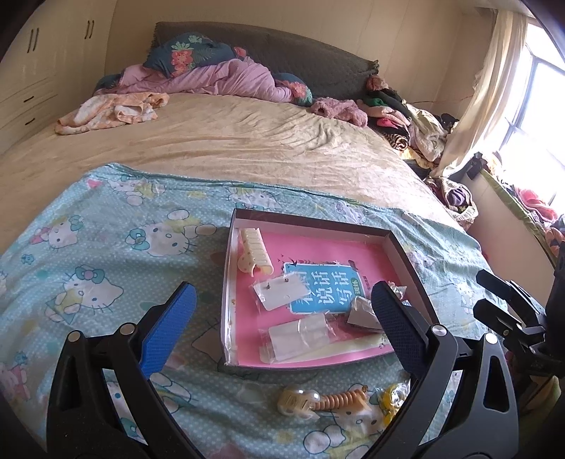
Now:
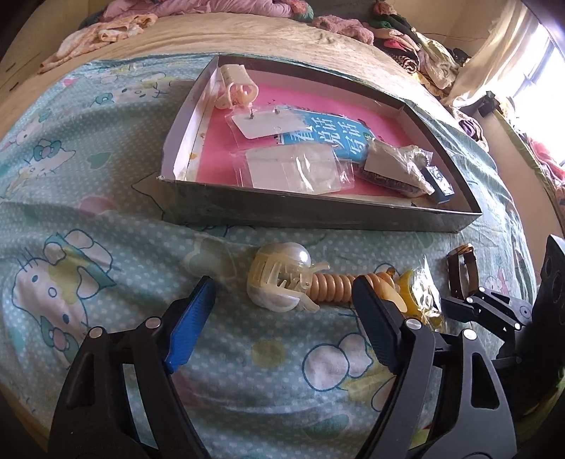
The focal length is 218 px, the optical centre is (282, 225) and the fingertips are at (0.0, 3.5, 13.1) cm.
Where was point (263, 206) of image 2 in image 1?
[283, 370]
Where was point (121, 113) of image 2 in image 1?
[162, 267]
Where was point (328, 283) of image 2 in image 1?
[320, 402]
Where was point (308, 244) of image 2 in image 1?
[307, 380]
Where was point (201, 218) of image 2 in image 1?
[243, 371]
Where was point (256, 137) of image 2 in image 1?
[273, 309]
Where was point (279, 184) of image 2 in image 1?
[290, 349]
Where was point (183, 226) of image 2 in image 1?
[234, 376]
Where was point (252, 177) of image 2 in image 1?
[273, 347]
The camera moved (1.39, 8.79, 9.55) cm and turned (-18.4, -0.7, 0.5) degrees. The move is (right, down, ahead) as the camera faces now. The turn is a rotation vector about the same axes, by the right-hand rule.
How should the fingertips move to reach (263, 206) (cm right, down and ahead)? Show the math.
In image 1: (283, 370)
Lens distortion: too large to triangulate
Estimated depth ≈ 11.5 cm
Right of the camera = (x − centre x) × depth / focal length = (263 − 282) × 11.5 / 218 = -1.0 cm
Down from the camera = (y − centre y) × depth / focal length = (206 − 225) × 11.5 / 218 = -1.0 cm
From the fingertips = (right, down, depth) − fingertips = (-1.0, -1.0, 11.5) − (0.0, 3.5, 13.1) = (-1.0, -4.5, -1.6) cm
Between the fingers? no
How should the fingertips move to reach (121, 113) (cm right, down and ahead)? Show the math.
In image 1: (162, 267)
Lens distortion: too large to triangulate
Estimated depth ≈ 15.1 cm
Right of the camera ≈ -16.1 cm
Down from the camera ≈ -11.2 cm
From the fingertips = (right, down, depth) − fingertips = (-16.1, -11.2, 15.1) − (0.0, 3.5, 13.1) = (-16.1, -14.7, 2.0) cm
Between the fingers? no
